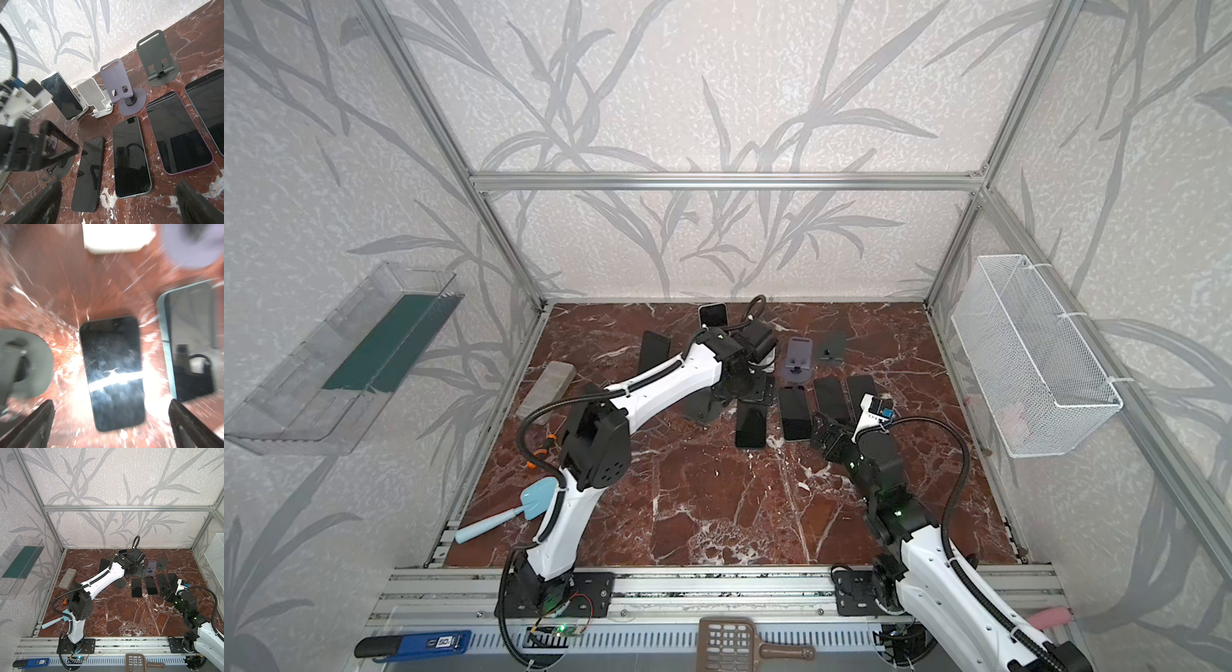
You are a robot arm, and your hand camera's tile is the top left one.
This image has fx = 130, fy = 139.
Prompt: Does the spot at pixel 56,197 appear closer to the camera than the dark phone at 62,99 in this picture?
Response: Yes.

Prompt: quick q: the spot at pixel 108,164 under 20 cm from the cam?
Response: No.

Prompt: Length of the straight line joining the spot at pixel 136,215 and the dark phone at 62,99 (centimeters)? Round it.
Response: They're about 36 cm apart.

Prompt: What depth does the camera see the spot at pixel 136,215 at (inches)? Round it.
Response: The camera is 8 in from the spot at pixel 136,215.

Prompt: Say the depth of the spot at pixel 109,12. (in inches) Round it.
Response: The depth is 17 in.

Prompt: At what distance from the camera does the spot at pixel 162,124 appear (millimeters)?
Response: 240 mm, roughly.

